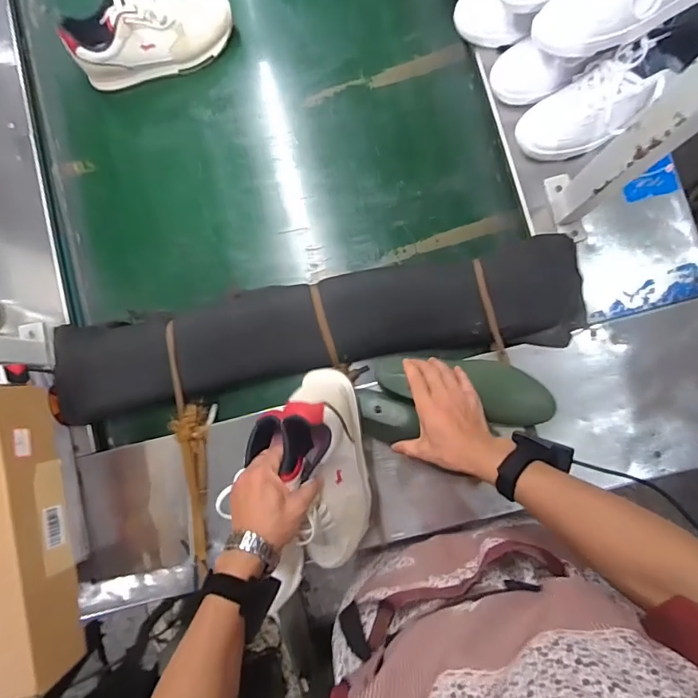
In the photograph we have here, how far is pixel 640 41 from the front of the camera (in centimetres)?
62.7

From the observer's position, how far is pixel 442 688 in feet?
1.00

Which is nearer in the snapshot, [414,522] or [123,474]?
[414,522]

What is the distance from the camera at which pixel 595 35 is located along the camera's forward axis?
602mm

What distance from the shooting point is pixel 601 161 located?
0.57m

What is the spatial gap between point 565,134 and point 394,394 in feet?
1.54

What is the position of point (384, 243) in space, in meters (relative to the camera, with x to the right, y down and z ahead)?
(0.061, -0.179, 0.780)

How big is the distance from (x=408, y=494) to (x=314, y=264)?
406 millimetres

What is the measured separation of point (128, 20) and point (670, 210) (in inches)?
34.95

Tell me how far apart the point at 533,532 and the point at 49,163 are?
96.1cm

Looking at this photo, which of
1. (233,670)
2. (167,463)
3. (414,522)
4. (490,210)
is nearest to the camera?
(233,670)

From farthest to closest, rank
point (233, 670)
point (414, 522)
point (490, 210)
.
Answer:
point (490, 210)
point (414, 522)
point (233, 670)

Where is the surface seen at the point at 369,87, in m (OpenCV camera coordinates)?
(0.036, -0.453, 0.795)

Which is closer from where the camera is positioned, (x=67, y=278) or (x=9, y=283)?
(x=67, y=278)

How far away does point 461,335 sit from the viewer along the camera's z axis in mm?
756

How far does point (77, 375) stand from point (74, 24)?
55.2 centimetres

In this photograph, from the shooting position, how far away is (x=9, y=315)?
30.04 inches

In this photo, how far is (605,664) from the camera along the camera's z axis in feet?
0.90

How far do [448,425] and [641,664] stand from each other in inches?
12.12

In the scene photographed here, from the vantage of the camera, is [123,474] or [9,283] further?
[9,283]

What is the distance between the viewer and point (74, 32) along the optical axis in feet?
2.38

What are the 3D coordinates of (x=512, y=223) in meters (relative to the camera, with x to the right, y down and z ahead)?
(0.267, -0.205, 0.751)

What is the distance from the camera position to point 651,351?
2.223ft
